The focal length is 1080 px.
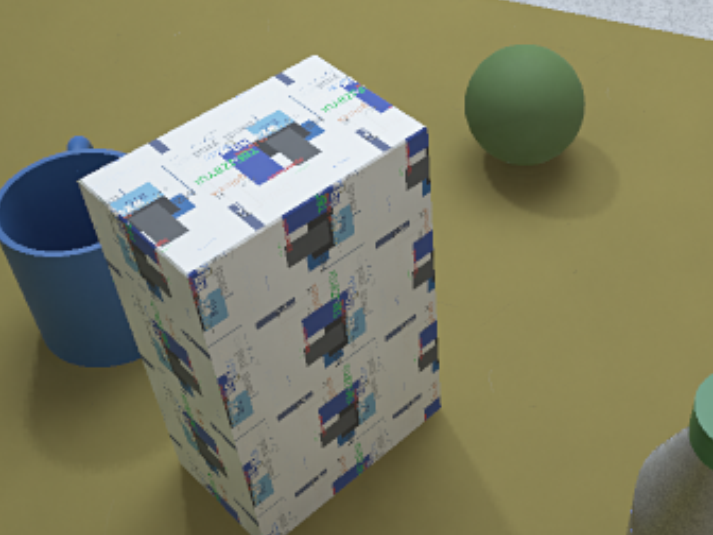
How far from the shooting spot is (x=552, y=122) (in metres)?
0.557

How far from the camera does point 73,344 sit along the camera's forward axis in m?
0.519

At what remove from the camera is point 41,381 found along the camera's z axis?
0.527m

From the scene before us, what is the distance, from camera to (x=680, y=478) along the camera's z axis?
0.306 m

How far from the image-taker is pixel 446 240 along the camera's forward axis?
56.6 centimetres

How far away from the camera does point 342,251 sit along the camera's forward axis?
37.9 cm

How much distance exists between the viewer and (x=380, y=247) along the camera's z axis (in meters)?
0.393

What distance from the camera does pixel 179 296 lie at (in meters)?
0.351

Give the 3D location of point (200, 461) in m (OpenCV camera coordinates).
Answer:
(-0.061, 0.079, 0.456)

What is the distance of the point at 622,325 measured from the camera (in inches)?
20.32
